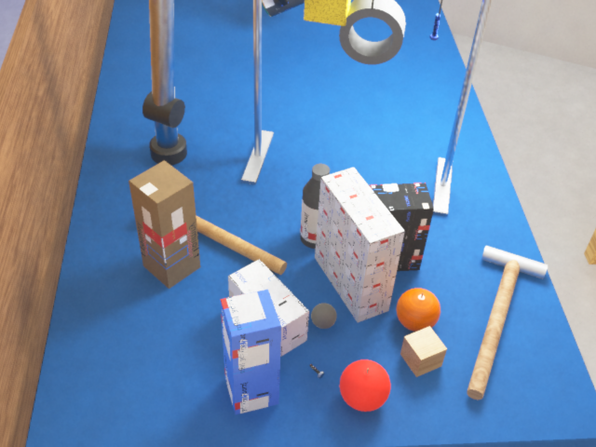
The camera's distance to the hammer at (499, 312) comes out to 4.0 feet.
The camera's distance to the spot at (326, 316) comes out to 3.9 feet.
The camera's distance to the cube at (423, 351) comes out to 3.8 feet.
